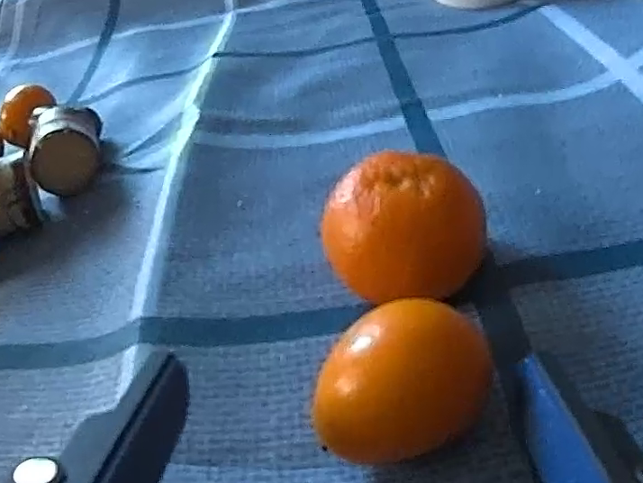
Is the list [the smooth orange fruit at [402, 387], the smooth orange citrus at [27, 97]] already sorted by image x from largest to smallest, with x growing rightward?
yes

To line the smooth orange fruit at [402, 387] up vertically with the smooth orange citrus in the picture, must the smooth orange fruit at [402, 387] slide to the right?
no

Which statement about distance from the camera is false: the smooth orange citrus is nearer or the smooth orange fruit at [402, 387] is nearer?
the smooth orange citrus is nearer

